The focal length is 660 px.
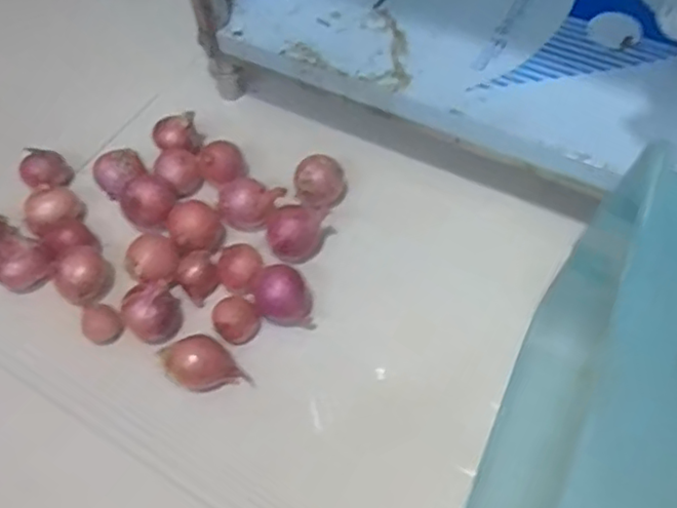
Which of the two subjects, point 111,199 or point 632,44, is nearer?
point 632,44

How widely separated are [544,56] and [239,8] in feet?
1.11

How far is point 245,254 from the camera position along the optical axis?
658 mm

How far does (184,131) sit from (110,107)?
540 mm

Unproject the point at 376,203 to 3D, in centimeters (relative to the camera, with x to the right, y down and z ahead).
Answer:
(3.9, -5.1, 67.6)

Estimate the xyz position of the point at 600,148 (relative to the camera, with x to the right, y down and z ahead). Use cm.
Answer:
(24.4, -9.8, 61.3)

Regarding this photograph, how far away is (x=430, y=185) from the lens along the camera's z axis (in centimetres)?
65.2

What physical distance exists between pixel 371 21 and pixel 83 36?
632 mm

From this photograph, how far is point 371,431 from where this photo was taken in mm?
629

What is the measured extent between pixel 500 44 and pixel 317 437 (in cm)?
44.0

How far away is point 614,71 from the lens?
2.121 feet

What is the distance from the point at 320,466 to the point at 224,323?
159mm

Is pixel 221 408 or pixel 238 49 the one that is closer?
pixel 221 408

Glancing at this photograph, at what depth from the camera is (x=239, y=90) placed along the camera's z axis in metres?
0.83

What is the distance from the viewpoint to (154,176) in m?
0.70

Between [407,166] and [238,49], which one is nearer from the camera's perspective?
[407,166]

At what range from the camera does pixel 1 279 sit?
0.68 m

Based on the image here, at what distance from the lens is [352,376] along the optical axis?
24.91 inches

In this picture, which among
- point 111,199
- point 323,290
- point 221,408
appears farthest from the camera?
point 111,199

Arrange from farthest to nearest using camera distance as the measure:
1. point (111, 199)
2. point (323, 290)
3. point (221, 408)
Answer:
point (111, 199) > point (323, 290) > point (221, 408)

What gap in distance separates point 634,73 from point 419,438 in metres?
0.41

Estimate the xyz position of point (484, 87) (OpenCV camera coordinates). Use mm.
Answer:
(146, -165, 655)

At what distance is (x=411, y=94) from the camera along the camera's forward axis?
0.66 metres
